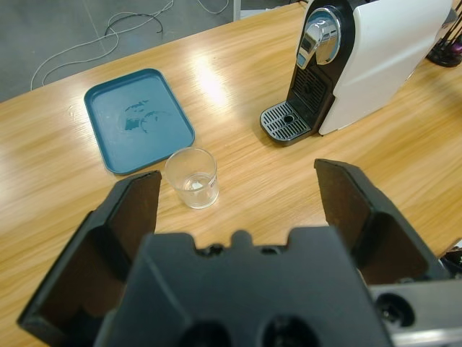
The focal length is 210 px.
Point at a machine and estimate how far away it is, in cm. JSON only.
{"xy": [359, 47], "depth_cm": 25.7}
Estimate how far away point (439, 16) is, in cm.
28.2
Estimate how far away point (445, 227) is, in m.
0.348
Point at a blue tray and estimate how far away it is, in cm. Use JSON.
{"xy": [140, 123], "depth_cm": 43.1}
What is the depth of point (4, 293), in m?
0.305
